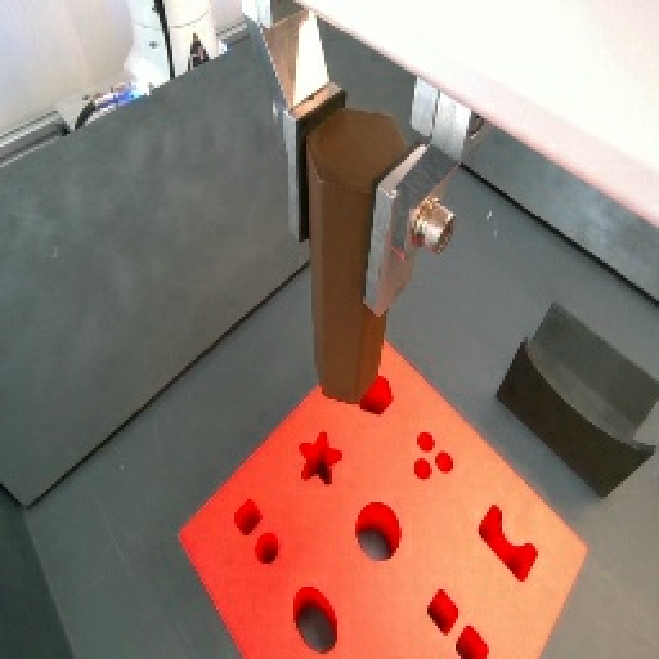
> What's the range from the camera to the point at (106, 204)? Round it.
About 0.39 metres
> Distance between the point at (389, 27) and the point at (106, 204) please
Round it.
About 0.39 metres
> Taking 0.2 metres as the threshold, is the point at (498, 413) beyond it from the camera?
Yes
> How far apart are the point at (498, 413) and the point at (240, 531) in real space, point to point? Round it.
About 0.28 metres
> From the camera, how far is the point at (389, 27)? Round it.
About 0.08 metres
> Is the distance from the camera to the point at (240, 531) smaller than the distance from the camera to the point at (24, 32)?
Yes
